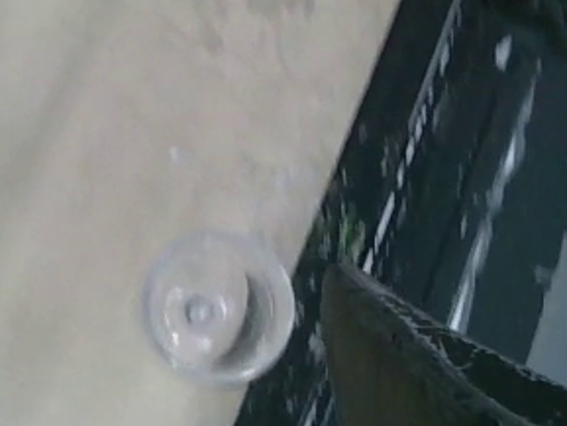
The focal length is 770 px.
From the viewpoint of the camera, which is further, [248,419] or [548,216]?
[548,216]

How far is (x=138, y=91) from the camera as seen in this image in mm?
484

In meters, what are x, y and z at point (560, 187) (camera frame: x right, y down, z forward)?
(0.175, -0.018, 0.522)

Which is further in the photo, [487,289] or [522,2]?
[522,2]

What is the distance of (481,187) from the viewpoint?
514 mm

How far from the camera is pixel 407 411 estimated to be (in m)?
0.10

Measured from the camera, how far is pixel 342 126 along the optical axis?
20.00 inches

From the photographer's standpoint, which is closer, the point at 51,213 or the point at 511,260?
the point at 51,213

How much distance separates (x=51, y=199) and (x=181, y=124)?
0.10 metres

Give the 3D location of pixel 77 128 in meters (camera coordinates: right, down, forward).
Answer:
(-0.131, -0.053, 0.472)

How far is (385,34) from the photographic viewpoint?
525mm

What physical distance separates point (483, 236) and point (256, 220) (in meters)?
0.14

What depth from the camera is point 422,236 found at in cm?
50.3

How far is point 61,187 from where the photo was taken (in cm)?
46.4

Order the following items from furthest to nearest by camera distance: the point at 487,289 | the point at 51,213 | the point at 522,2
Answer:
the point at 522,2
the point at 487,289
the point at 51,213

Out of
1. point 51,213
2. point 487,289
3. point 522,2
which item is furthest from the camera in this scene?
point 522,2

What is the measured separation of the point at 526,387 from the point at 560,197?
17.81 inches

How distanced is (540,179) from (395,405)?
43.9 centimetres

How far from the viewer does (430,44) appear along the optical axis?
0.53 meters

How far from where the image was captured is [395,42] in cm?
52.5

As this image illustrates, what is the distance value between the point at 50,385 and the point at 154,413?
6.4 centimetres

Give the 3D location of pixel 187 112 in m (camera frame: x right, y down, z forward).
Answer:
(-0.062, -0.065, 0.488)

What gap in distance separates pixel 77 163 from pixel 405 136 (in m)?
0.21
